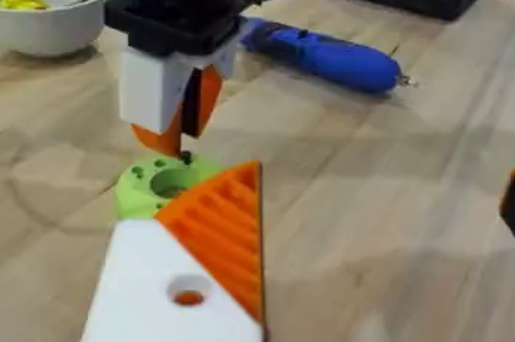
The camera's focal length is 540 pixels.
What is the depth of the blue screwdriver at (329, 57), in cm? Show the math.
True span ≈ 4.3 cm
Edge pixels: (323, 77), (335, 39)
Span in pixels = sqrt((335 - 323)^2 + (77 - 39)^2) = 40 px
Distance = focal length * true span / span in pixels = 540 * 4.3 / 40 = 58.0 cm
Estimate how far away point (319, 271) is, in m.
0.381
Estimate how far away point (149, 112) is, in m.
0.360
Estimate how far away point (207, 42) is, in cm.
32.1
